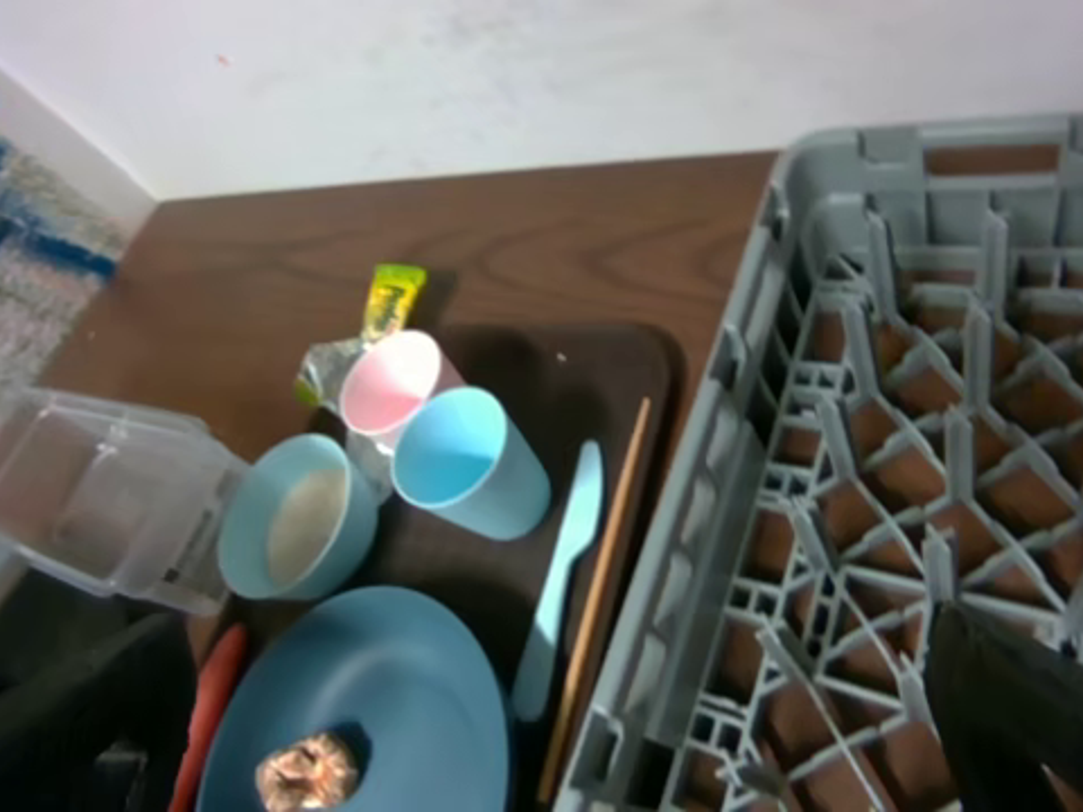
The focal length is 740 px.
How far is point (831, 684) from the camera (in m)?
0.34
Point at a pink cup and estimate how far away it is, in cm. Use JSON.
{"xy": [404, 373], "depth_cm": 48.8}
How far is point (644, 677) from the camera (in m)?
0.32
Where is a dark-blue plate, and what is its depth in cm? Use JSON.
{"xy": [373, 673], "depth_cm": 45.7}
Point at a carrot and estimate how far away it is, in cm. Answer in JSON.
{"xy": [217, 675], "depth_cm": 49.8}
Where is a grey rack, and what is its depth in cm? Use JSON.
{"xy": [1050, 328], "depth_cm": 38.3}
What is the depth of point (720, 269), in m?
0.51
